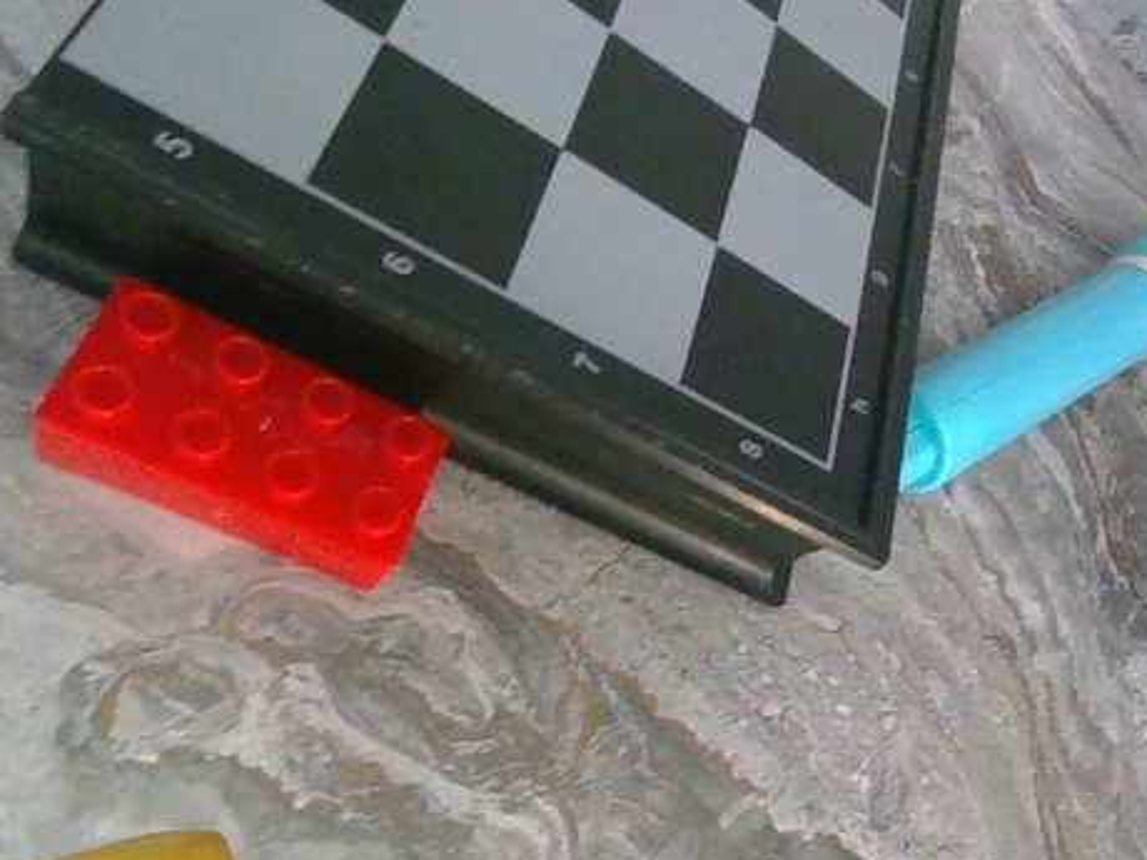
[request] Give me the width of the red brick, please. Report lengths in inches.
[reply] approximately 1.4 inches
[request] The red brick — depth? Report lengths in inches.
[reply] approximately 6.8 inches
